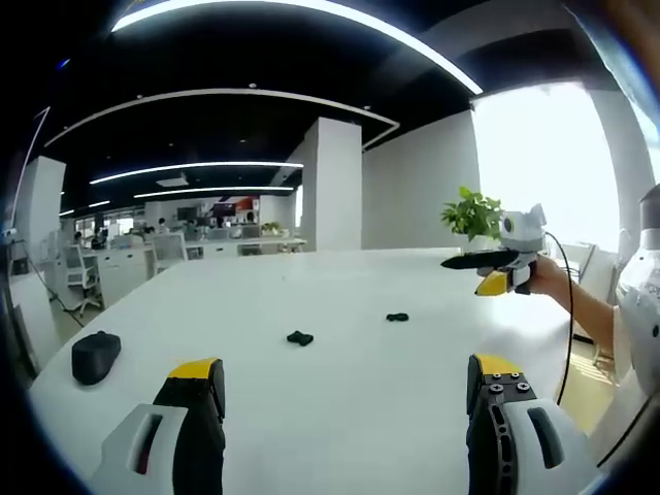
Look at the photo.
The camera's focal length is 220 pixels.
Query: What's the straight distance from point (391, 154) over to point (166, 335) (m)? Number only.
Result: 4.0
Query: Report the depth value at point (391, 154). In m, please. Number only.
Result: 3.5
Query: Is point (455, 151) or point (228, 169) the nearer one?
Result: point (455, 151)
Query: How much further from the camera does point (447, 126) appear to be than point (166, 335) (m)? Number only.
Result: 2.2
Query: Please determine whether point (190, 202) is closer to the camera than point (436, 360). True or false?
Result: False.
